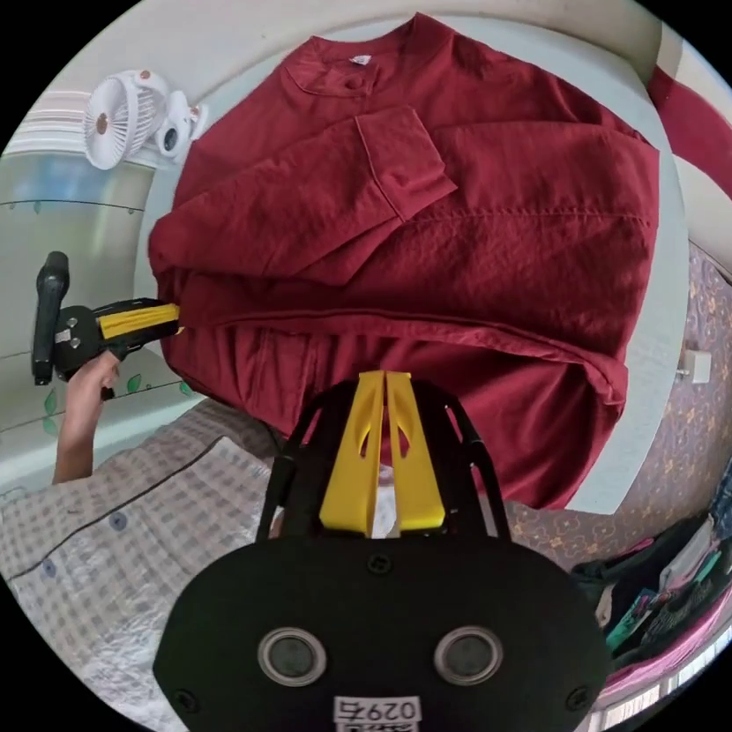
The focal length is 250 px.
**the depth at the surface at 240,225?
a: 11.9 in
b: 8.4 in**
b: 8.4 in

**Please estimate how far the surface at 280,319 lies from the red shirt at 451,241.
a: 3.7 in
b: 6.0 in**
b: 6.0 in

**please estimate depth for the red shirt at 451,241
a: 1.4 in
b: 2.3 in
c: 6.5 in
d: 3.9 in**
c: 6.5 in

